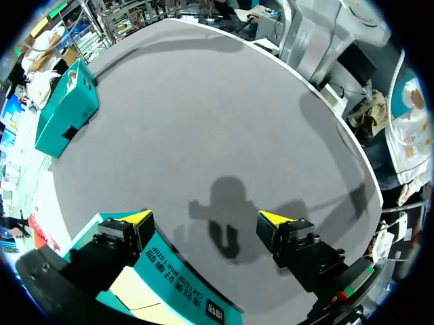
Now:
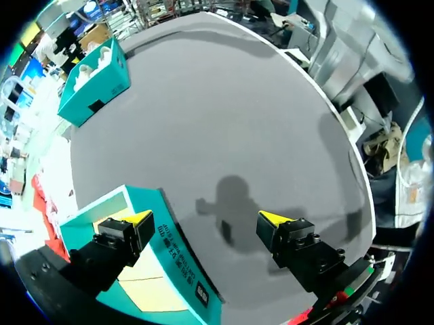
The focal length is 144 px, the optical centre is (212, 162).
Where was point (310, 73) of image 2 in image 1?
[281, 59]
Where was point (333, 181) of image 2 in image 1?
[329, 162]
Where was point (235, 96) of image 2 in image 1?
[207, 95]
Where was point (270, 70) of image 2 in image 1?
[240, 62]
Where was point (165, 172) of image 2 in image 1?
[147, 189]
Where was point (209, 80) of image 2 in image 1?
[178, 85]
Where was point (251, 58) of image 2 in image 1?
[219, 55]
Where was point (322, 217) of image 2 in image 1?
[323, 203]
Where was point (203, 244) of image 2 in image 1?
[203, 258]
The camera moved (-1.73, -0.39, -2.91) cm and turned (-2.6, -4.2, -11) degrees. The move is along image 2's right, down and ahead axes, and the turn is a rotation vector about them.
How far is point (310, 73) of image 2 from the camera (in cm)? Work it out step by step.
In image 1: (281, 59)
Lens distortion: too large to triangulate
Depth ≈ 60.6 cm
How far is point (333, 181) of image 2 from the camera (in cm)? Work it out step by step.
In image 1: (329, 162)
Lens distortion: too large to triangulate
Depth ≈ 30.5 cm
